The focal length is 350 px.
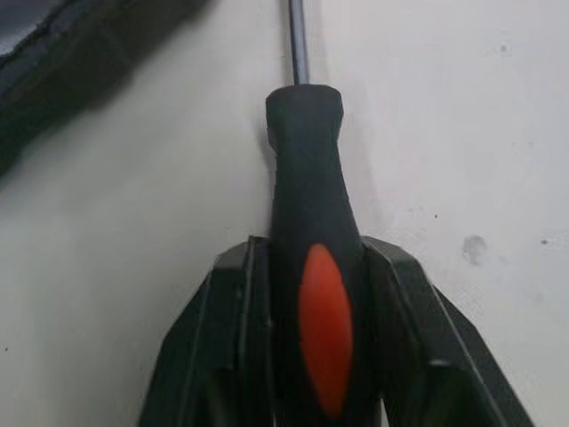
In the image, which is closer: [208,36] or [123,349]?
[123,349]

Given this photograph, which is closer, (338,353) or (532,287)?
(338,353)

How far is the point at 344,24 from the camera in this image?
125 mm

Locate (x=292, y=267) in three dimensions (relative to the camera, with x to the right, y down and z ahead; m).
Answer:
(0.002, 0.013, 0.081)

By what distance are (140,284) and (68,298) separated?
21 millimetres

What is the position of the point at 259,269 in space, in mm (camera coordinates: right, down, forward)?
(-5, 12, 75)

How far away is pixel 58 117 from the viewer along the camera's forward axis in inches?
4.46

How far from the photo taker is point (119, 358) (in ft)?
0.309

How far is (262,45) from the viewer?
4.82 inches

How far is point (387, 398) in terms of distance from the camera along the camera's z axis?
7.0 cm

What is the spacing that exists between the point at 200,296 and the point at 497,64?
0.415ft

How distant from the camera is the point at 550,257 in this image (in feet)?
0.333

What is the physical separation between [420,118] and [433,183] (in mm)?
23

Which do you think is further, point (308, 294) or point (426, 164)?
point (426, 164)

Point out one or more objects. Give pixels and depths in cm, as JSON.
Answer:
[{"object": "loose screwdriver", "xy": [311, 205], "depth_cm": 8.6}]

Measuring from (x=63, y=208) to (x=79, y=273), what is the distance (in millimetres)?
22

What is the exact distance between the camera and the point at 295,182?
0.089 metres

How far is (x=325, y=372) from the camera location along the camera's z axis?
0.071 meters
